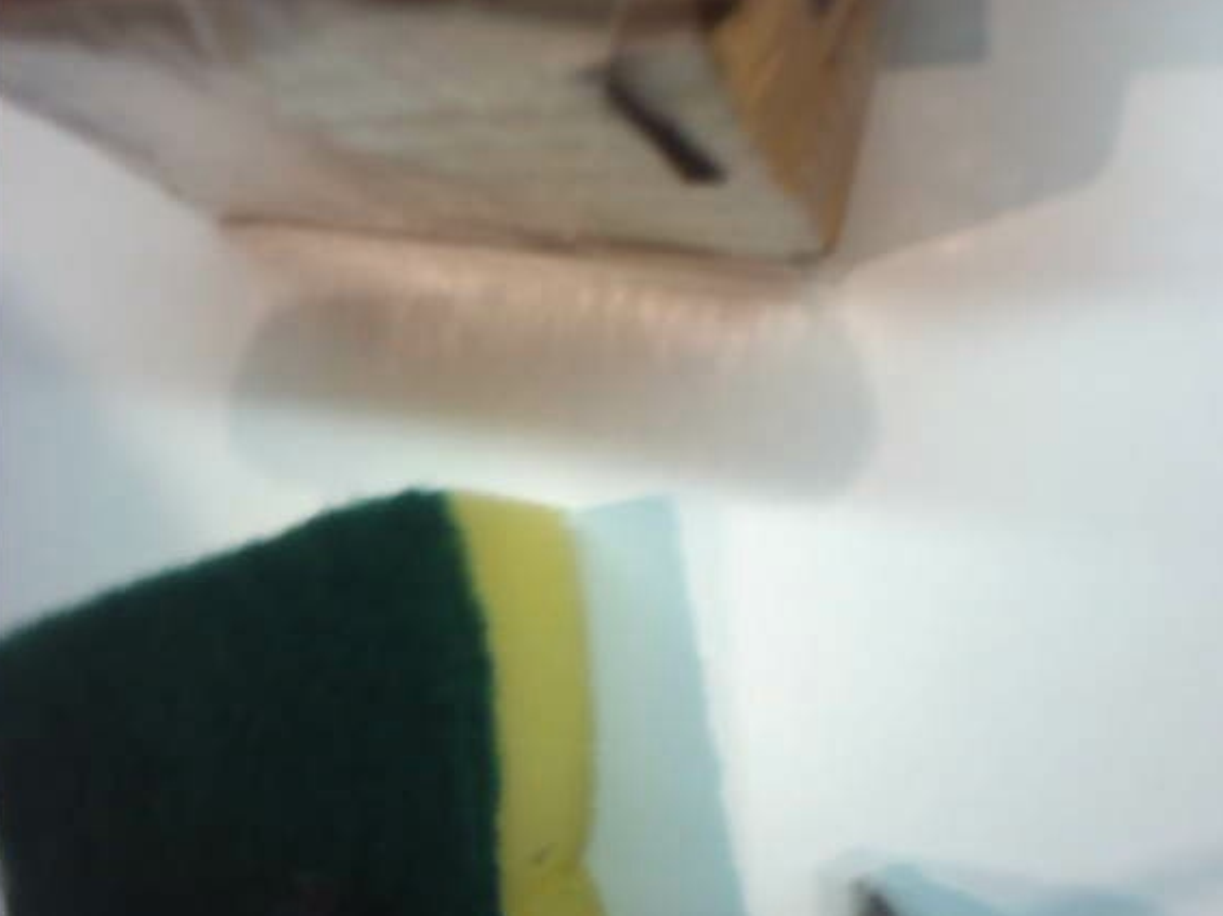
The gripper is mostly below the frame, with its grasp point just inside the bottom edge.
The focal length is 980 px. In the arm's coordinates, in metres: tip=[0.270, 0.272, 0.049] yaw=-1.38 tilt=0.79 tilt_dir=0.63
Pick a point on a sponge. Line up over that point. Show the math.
Sponge: at (293, 763)
Spot straight below the gripper: (680, 858)
Offset right in the picture ≈ -0.029 m
Offset up in the picture ≈ 0.011 m
Picture right, in the arm's axes = (cos(yaw), sin(yaw)) = (cos(-1.38), sin(-1.38)) = (0.190, -0.982)
Picture up, in the arm's axes = (-sin(yaw), cos(yaw)) = (0.982, 0.190)
Move = offset right * picture right + offset up * picture up = -0.029 * (0.190, -0.982) + 0.011 * (0.982, 0.190) = (0.005, 0.031) m
New position = tip + move = (0.270, 0.272) + (0.005, 0.031) = (0.275, 0.303) m
Length of the move = sqrt(0.005^2 + 0.031^2) = 0.031 m
Lined up before the move (within 0.02 m)? 0.031 >= 0.02, so no
